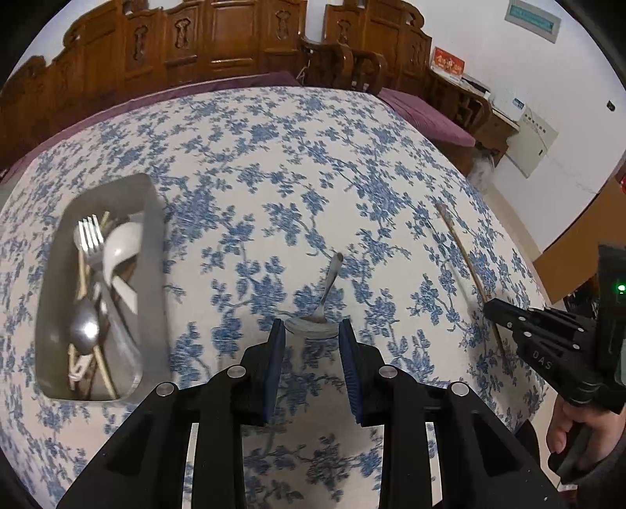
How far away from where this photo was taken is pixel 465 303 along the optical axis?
22.9 centimetres

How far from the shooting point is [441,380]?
7.09 inches

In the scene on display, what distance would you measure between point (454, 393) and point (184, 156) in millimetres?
383

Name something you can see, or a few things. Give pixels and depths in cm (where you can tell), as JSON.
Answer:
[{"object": "white spoon", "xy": [119, 250], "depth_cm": 17.0}, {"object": "metal spoon", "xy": [327, 287], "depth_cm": 21.3}, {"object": "table", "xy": [273, 165], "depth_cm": 29.7}, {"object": "fork", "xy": [89, 234]}, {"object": "chopstick", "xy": [465, 257], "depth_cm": 26.1}]

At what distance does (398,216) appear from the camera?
0.281 metres

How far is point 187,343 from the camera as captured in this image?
6.57 inches

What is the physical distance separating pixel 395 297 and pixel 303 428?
143 millimetres

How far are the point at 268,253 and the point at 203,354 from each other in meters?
0.108

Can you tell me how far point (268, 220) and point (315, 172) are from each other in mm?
106

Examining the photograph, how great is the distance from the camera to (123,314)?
6.40 inches

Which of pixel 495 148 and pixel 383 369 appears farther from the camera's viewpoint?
pixel 495 148

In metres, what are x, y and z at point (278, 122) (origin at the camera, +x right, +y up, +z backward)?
(-0.061, 0.254, -0.368)

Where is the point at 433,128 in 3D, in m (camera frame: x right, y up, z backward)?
(0.496, 0.565, -0.777)

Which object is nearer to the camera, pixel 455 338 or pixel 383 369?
pixel 383 369

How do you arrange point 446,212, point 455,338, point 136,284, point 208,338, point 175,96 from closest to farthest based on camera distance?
point 136,284
point 208,338
point 455,338
point 446,212
point 175,96

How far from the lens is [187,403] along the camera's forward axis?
0.204 ft

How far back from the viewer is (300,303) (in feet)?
0.662

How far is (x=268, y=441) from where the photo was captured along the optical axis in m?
0.138
